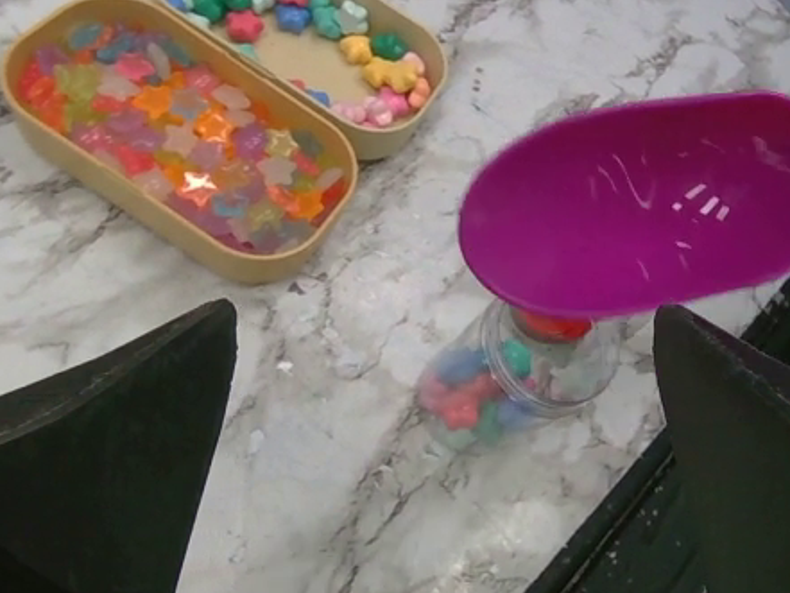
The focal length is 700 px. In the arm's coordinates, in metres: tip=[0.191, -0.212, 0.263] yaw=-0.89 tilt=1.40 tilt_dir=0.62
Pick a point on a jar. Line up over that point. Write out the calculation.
Jar: pixel (518, 369)
Going straight down, the gripper lands at: (292, 498)
Offset right in the picture ≈ 0.076 m
Offset up in the picture ≈ 0.039 m
Picture right, in the arm's axes = (cos(yaw), sin(yaw)) = (cos(-0.89), sin(-0.89)) = (0.629, -0.777)
Picture up, in the arm's axes = (-sin(yaw), cos(yaw)) = (0.777, 0.629)
Move = offset right × picture right + offset up × picture up = 0.076 × (0.629, -0.777) + 0.039 × (0.777, 0.629) = (0.078, -0.035) m
New position = tip + move = (0.191, -0.212) + (0.078, -0.035) = (0.269, -0.247) m
Length of the move = √(0.078² + (-0.035)²) = 0.085 m
Lined up already (within 0.02 m)? 0.085 ≥ 0.02, so no
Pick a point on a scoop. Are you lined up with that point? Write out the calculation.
Scoop: pixel (618, 212)
Going straight down, the gripper lands at: (292, 498)
Offset right in the picture ≈ 0.052 m
Offset up in the picture ≈ 0.042 m
Picture right, in the arm's axes = (cos(yaw), sin(yaw)) = (cos(-0.89), sin(-0.89)) = (0.629, -0.777)
Picture up, in the arm's axes = (-sin(yaw), cos(yaw)) = (0.777, 0.629)
Move = offset right × picture right + offset up × picture up = 0.052 × (0.629, -0.777) + 0.042 × (0.777, 0.629) = (0.065, -0.014) m
New position = tip + move = (0.191, -0.212) + (0.065, -0.014) = (0.256, -0.226) m
Length of the move = √(0.065² + (-0.014)²) = 0.066 m
Lined up (within 0.02 m)? 0.066 ≥ 0.02, so no
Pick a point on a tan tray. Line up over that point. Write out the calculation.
Tan tray: pixel (248, 267)
Going straight down, the gripper lands at: (292, 498)
Offset right in the picture ≈ -0.041 m
Offset up in the picture ≈ 0.109 m
Picture right, in the arm's axes = (cos(yaw), sin(yaw)) = (cos(-0.89), sin(-0.89)) = (0.629, -0.777)
Picture up, in the arm's axes = (-sin(yaw), cos(yaw)) = (0.777, 0.629)
Move = offset right × picture right + offset up × picture up = -0.041 × (0.629, -0.777) + 0.109 × (0.777, 0.629) = (0.059, 0.100) m
New position = tip + move = (0.191, -0.212) + (0.059, 0.100) = (0.250, -0.112) m
Length of the move = √(0.059² + 0.100²) = 0.116 m
Lined up already (within 0.02 m)? 0.116 ≥ 0.02, so no
